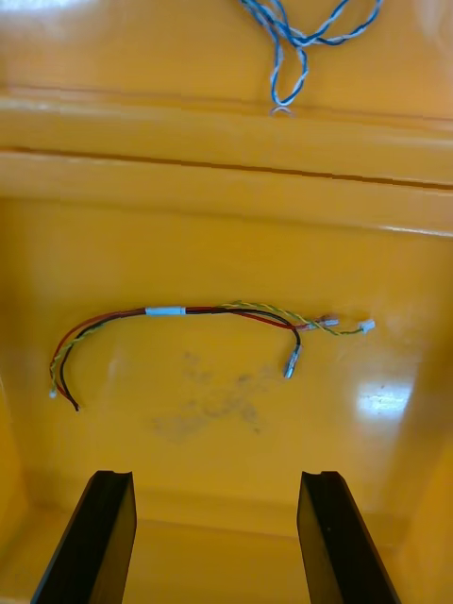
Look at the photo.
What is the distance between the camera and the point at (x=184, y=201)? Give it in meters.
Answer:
0.120
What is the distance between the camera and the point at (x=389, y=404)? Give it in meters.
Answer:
0.229
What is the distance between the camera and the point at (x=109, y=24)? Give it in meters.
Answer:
0.152
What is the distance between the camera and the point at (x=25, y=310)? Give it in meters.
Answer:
0.219
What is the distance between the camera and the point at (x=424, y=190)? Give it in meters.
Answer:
0.112
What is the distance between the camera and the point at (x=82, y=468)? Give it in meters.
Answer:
0.279
